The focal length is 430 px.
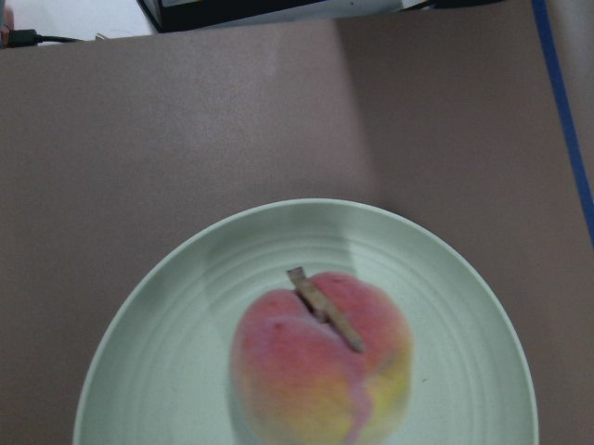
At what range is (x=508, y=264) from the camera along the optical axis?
10.72 inches

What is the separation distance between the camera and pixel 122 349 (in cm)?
20.2

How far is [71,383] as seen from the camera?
21.7 cm

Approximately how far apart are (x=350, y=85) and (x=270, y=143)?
0.066 metres

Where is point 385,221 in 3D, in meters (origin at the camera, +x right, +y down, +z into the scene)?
(0.049, 0.000, 0.235)

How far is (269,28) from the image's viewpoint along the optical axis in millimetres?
271

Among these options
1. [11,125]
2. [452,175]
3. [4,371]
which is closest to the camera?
[4,371]

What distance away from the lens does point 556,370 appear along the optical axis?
0.872ft

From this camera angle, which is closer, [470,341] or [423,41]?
[470,341]

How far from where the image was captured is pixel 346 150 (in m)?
0.266

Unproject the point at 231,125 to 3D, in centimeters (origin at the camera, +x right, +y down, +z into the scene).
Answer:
(-3.9, -5.7, 25.6)

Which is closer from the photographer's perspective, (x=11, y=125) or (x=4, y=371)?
(x=4, y=371)

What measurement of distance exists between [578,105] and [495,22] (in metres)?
0.084

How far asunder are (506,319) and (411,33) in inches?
7.59

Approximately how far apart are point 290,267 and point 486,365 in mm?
123

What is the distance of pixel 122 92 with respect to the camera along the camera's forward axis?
0.812ft

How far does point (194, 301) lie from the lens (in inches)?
8.73

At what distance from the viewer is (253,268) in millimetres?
233

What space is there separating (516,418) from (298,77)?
233 millimetres

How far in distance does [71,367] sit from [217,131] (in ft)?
0.491

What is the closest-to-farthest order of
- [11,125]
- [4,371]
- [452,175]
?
[4,371]
[11,125]
[452,175]

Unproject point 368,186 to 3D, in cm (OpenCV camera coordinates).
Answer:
(4.4, -2.1, 26.5)

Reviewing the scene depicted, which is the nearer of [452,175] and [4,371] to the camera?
[4,371]
